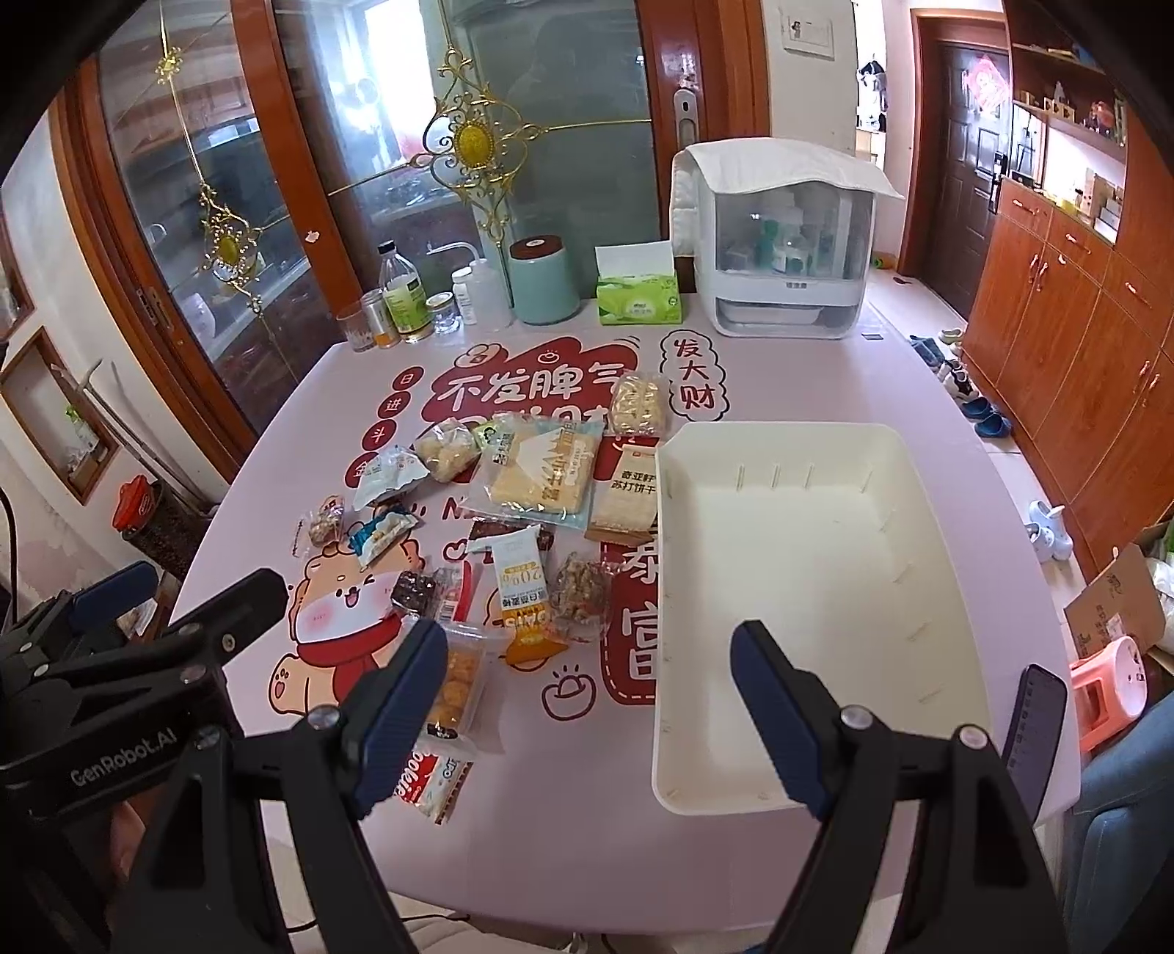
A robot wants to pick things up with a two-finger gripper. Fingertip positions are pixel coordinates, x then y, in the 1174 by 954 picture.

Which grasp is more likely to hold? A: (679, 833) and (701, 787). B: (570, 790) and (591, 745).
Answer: A

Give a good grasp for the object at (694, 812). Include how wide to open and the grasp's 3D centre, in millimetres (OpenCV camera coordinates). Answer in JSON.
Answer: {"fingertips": [[629, 785], [680, 754]], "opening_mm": 38, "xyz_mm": [42, 167, 246]}

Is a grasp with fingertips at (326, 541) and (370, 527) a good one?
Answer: No

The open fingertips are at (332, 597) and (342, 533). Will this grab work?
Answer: No

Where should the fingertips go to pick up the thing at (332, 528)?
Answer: [[310, 553], [355, 509]]

